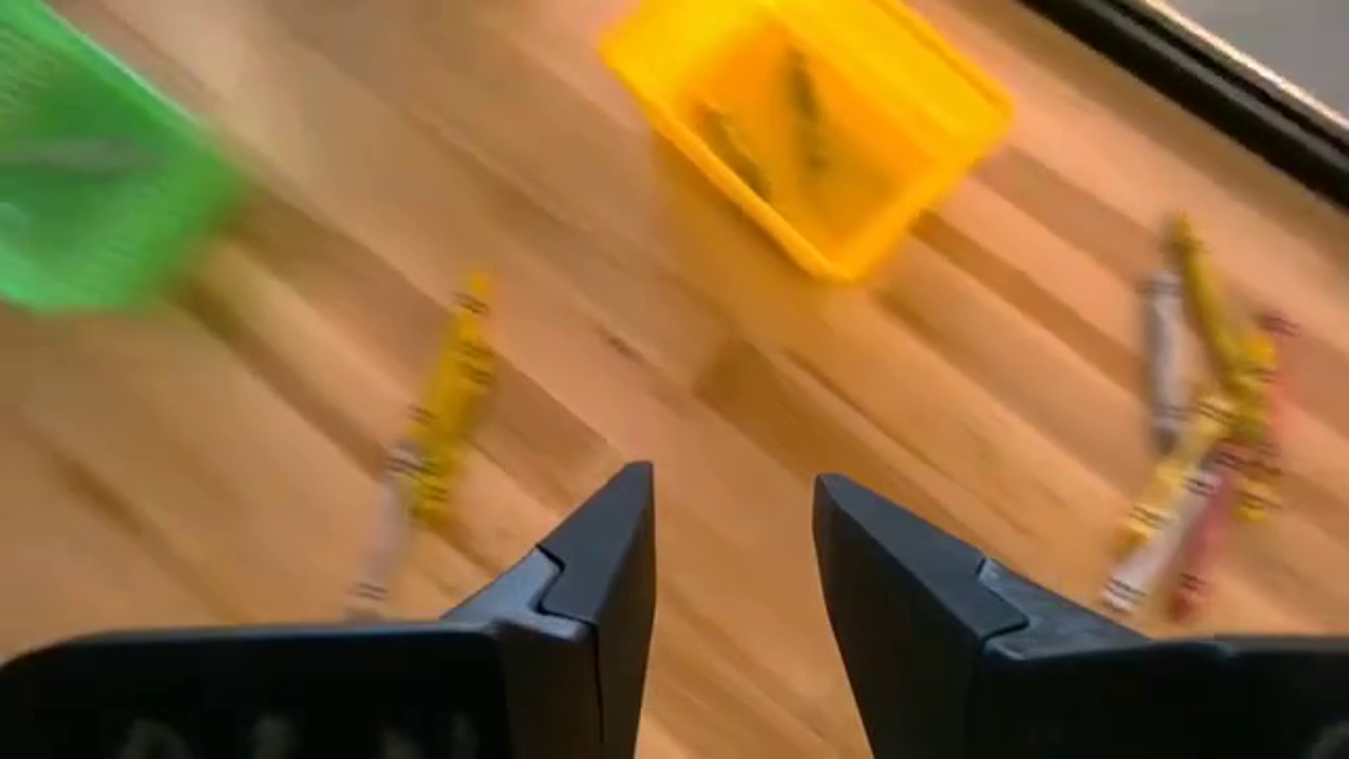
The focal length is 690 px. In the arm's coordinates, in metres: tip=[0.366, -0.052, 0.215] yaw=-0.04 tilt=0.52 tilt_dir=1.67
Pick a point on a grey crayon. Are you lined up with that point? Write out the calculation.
Grey crayon: pixel (1164, 283)
Going straight down, the gripper lands at: (743, 490)
Error right in the image ≈ 0.209 m
Error up in the image ≈ 0.102 m
Image right, in the arm's axes = (cos(yaw), sin(yaw)) = (cos(-0.04), sin(-0.04)) = (0.999, -0.040)
Image up, in the arm's axes = (-sin(yaw), cos(yaw)) = (0.040, 0.999)
Move = error right * image right + error up * image up = 0.209 * (0.999, -0.040) + 0.102 * (0.040, 0.999) = (0.213, 0.094) m
Target = tip + move = (0.366, -0.052) + (0.213, 0.094) = (0.579, 0.042) m
Length of the move = sqrt(0.213^2 + 0.094^2) = 0.233 m
Lined up (within 0.02 m)? 0.233 >= 0.02, so no
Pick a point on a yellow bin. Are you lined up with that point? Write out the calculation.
Yellow bin: pixel (812, 95)
Going straight down, the gripper lands at: (743, 490)
Error right in the image ≈ 0.037 m
Error up in the image ≈ 0.203 m
Image right, in the arm's axes = (cos(yaw), sin(yaw)) = (cos(-0.04), sin(-0.04)) = (0.999, -0.040)
Image up, in the arm's axes = (-sin(yaw), cos(yaw)) = (0.040, 0.999)
Move = error right * image right + error up * image up = 0.037 * (0.999, -0.040) + 0.203 * (0.040, 0.999) = (0.045, 0.201) m
Target = tip + move = (0.366, -0.052) + (0.045, 0.201) = (0.411, 0.149) m
Length of the move = sqrt(0.045^2 + 0.201^2) = 0.206 m
Lined up (within 0.02 m)? 0.206 >= 0.02, so no
